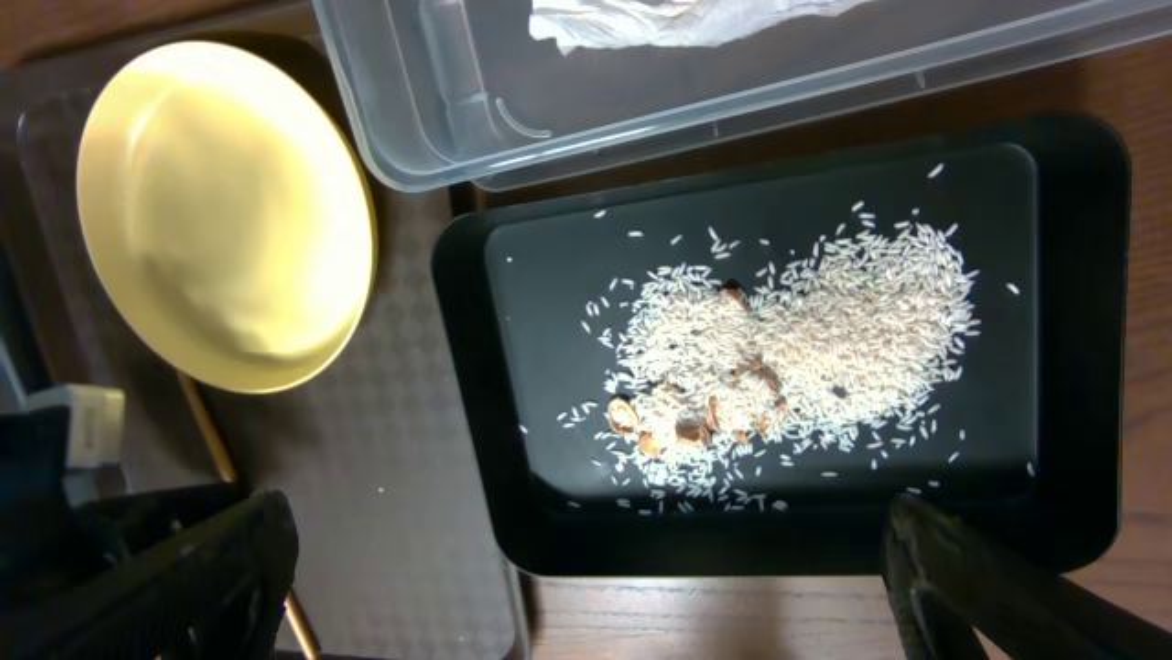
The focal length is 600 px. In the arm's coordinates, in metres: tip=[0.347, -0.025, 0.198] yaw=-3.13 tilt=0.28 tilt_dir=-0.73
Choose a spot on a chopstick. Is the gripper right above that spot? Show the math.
Chopstick: at (303, 626)
Going straight down, the gripper lands at: (670, 301)
Gap right in the picture ≈ -0.242 m
Gap up in the picture ≈ -0.242 m
Picture right, in the arm's axes = (cos(yaw), sin(yaw)) = (cos(-3.13), sin(-3.13)) = (-1.000, -0.012)
Picture up, in the arm's axes = (-sin(yaw), cos(yaw)) = (0.012, -1.000)
Move = gap right × picture right + gap up × picture up = -0.242 × (-1.000, -0.012) + (-0.242) × (0.012, -1.000) = (0.239, 0.245) m
Goal = tip + move = (0.347, -0.025) + (0.239, 0.245) = (0.586, 0.220) m
Length of the move = √(0.239² + 0.245²) = 0.342 m
Lined up (within 0.02 m)? 0.342 ≥ 0.02, so no
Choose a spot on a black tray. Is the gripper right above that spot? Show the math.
Black tray: at (1031, 186)
Going straight down, the gripper lands at: (670, 301)
Gap right in the picture ≈ 0.147 m
Gap up in the picture ≈ 0.056 m
Picture right, in the arm's axes = (cos(yaw), sin(yaw)) = (cos(-3.13), sin(-3.13)) = (-1.000, -0.012)
Picture up, in the arm's axes = (-sin(yaw), cos(yaw)) = (0.012, -1.000)
Move = gap right × picture right + gap up × picture up = 0.147 × (-1.000, -0.012) + 0.056 × (0.012, -1.000) = (-0.146, -0.058) m
Goal = tip + move = (0.347, -0.025) + (-0.146, -0.058) = (0.201, -0.083) m
Length of the move = √((-0.146)² + (-0.058)²) = 0.157 m
Lined up (within 0.02 m)? 0.157 ≥ 0.02, so no
